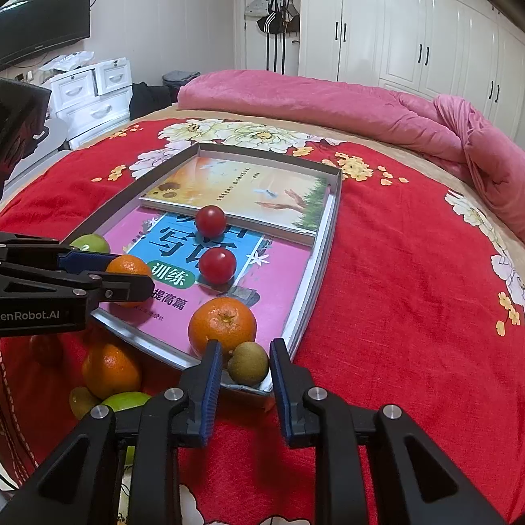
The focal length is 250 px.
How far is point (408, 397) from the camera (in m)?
0.131
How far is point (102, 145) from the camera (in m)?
0.431
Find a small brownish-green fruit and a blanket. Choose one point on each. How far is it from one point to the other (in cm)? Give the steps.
Small brownish-green fruit: pixel (249, 362), depth ≈ 11.7 cm
Blanket: pixel (242, 90), depth ≈ 59.1 cm
Gap across the image ≈ 62.9 cm
Depth gap = 59.1 − 11.7 = 47.4 cm
Straight-line distance = √(gap across the image² + depth gap²) = √(62.9² + 47.4²) = 78.8 cm
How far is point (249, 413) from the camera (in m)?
0.135
